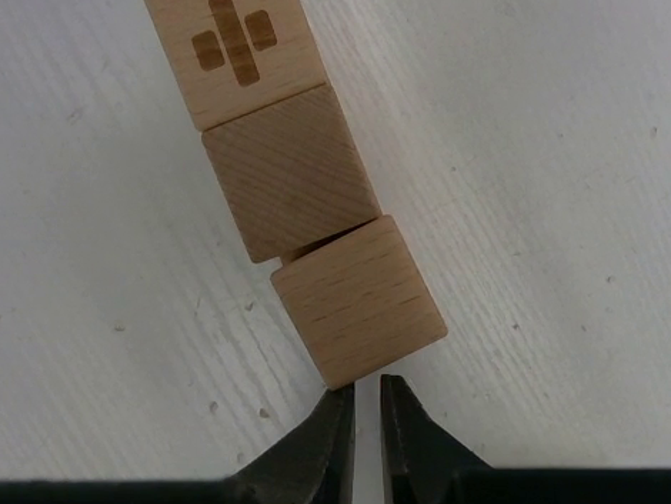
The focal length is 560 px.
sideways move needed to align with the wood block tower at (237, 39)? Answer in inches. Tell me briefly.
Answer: Should be 1.0 inches left.
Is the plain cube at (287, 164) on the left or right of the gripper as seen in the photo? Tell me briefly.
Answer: My answer: left.
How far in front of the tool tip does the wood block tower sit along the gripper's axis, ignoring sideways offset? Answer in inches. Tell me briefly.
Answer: Looks like 1.2 inches.
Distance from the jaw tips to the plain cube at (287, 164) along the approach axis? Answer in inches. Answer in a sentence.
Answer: I'd say 0.6 inches.
